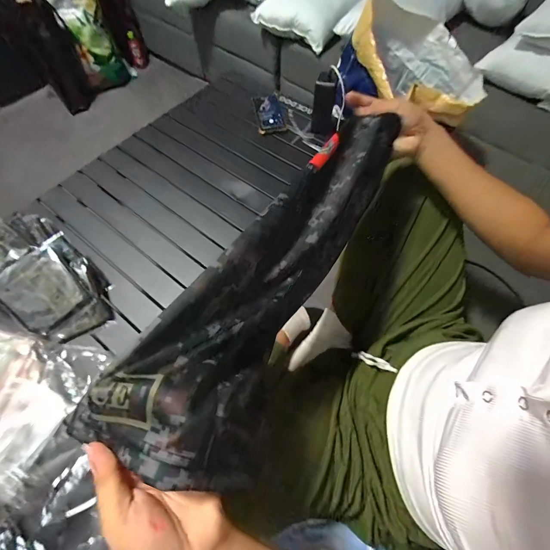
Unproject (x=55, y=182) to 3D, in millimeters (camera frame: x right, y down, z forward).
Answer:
(-1197, -505, 1491)

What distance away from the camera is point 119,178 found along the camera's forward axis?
68.5 cm

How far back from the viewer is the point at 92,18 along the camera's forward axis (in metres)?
1.322

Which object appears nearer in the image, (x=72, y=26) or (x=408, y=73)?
(x=408, y=73)

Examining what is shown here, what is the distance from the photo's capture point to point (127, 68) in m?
1.542

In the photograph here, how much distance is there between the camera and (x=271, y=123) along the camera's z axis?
2.502 feet

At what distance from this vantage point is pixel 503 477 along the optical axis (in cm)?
18.5

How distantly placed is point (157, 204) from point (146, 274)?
0.610 feet

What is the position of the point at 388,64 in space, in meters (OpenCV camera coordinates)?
(0.306, -0.569, 0.739)

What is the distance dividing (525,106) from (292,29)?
0.797 metres

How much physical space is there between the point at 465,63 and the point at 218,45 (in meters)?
1.054

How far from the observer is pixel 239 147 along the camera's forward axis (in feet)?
2.401

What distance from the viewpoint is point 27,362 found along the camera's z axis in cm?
47.5

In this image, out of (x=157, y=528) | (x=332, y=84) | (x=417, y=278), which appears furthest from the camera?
(x=332, y=84)

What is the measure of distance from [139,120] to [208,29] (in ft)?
1.906

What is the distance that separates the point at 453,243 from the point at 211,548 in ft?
1.630

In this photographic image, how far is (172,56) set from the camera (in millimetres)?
1599

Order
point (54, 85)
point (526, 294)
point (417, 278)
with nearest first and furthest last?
point (417, 278), point (526, 294), point (54, 85)

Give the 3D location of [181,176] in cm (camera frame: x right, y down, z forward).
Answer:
(-23.9, -25.2, 69.7)

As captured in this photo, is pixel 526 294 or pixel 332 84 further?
pixel 332 84

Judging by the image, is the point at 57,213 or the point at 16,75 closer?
the point at 57,213

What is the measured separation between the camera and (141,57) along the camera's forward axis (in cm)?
160.0

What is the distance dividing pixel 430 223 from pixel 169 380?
1.498 ft
